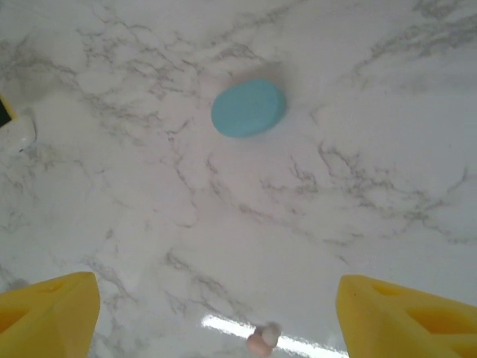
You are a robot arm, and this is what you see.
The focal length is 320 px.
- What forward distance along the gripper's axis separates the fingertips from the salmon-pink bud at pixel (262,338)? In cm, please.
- I'd say 10.3 cm.
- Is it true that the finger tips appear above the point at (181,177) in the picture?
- No.
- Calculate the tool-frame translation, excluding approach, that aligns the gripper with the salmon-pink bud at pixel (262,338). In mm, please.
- Shift 36 mm to the right and 172 mm down.
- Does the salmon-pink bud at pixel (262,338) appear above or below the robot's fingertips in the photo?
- The salmon-pink bud at pixel (262,338) appears below the robot's fingertips in the photo.
